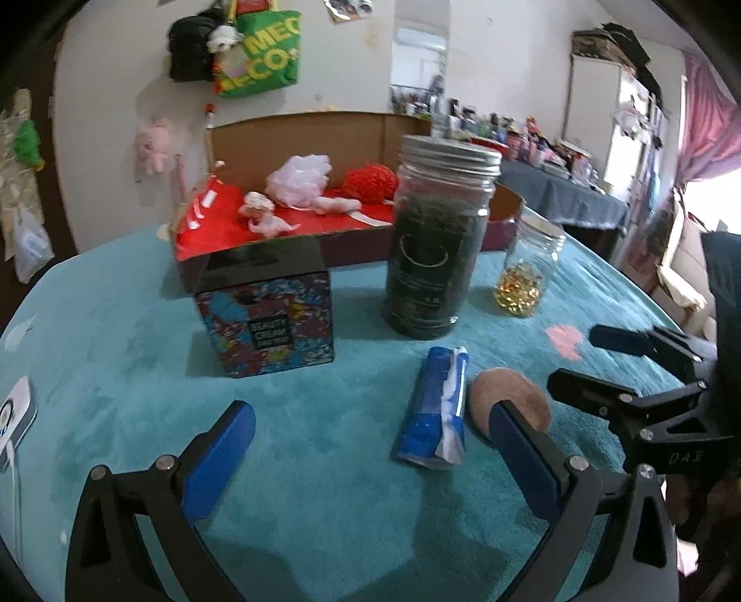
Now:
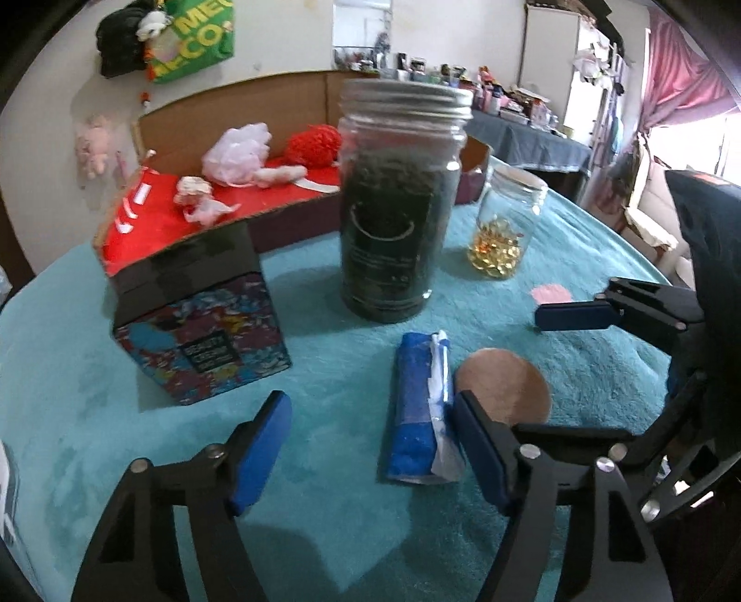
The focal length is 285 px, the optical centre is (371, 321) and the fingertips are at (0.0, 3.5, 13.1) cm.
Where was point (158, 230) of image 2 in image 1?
[222, 233]
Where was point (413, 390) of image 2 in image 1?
[430, 388]
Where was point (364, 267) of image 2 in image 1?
[405, 287]
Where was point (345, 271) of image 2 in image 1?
[388, 290]
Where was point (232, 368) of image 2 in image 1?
[284, 351]
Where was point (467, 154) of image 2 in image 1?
[500, 204]
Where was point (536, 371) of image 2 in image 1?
[540, 392]
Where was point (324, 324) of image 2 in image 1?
[364, 332]
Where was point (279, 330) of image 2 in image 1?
[331, 325]
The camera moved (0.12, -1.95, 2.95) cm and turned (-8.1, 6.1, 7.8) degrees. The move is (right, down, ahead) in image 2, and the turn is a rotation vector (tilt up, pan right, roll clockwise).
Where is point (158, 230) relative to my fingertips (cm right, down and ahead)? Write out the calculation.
Same point in image 1: (222, 233)
Lens distortion: too large to triangulate
Depth ≈ 20.7 cm
Right of the camera ≈ -20.5 cm
Down from the camera ≈ -8.8 cm
From the fingertips = (right, down, depth) - fingertips = (-20.5, -8.8, 20.7) - (0.0, 3.5, 13.1) = (-20.5, -12.3, 7.6) cm
Would the fingertips close on that exact spot? no
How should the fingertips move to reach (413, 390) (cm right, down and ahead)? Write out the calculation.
Same point in image 1: (430, 388)
Lens distortion: small
Corrected for the turn = (430, 388) rotated by (8.1, -6.1, -7.8) degrees = (404, 340)
Shift in y = 340 - 390 = -50 px
Pixels from centre = 340 - 321 = 19 px
Depth = (focal length * move down - pixels from centre * move ahead) / shift = (285 * (-1.95) - 19 * 2.95) / (-50) = (-555.75 - 56.05) / (-50) = -611.8 / (-50) = 12.2 cm
Right of the camera = (x - centre x) * depth / focal length = (413 - 371) * 12.2 / 285 = 1.8 cm
Down from the camera = (y - centre y) * depth / focal length = (390 - 321) * 12.2 / 285 = 3.0 cm
From the fingertips = (right, down, depth) - fingertips = (1.8, 3.0, 12.2) - (0.0, 3.5, 13.1) = (1.8, -0.5, -0.9) cm
Would the fingertips close on that exact spot? yes
